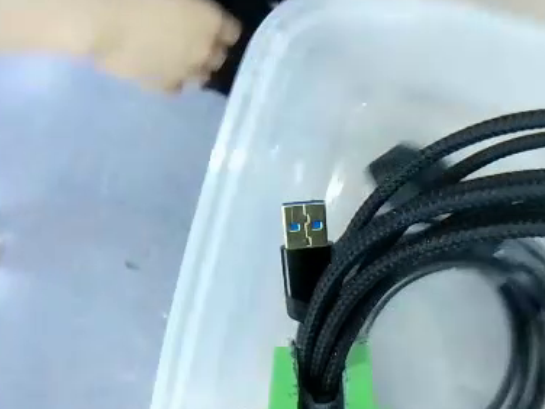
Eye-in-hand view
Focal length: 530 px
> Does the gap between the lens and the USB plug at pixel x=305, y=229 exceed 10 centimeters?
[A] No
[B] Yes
B
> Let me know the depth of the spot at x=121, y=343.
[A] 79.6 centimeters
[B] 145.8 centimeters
B
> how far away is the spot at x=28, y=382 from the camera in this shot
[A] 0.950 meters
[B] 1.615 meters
B
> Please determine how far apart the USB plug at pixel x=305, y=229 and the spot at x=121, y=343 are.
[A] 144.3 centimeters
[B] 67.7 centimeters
A
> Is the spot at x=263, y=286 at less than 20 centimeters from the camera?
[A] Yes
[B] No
B
